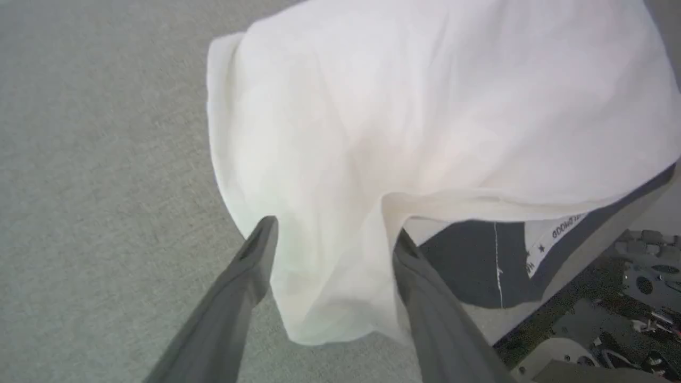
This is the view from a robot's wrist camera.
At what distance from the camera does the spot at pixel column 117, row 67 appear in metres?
~0.176 metres
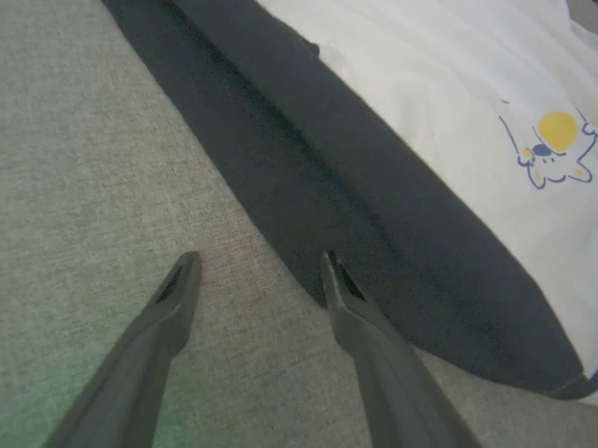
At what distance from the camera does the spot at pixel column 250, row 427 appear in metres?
~0.094 metres
